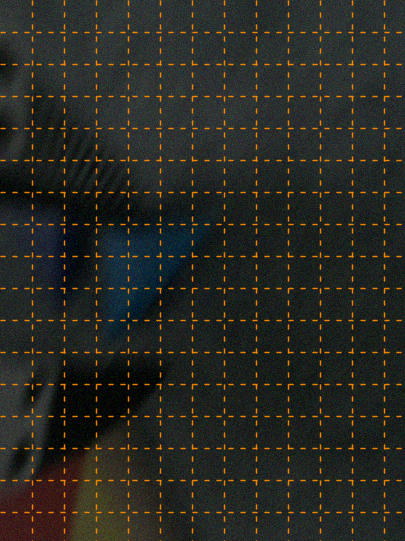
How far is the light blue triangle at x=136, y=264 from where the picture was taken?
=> 12.1 centimeters
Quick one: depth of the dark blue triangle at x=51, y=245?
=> 13.2 centimeters
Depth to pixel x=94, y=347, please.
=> 13.7 centimeters
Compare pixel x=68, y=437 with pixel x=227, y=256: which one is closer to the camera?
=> pixel x=68, y=437
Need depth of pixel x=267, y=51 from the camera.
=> 11.1 centimeters
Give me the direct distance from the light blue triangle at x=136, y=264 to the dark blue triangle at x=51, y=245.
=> 3.3 centimeters
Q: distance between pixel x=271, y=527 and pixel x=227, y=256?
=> 7.7 centimeters
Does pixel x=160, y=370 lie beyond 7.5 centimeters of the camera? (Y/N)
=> Y
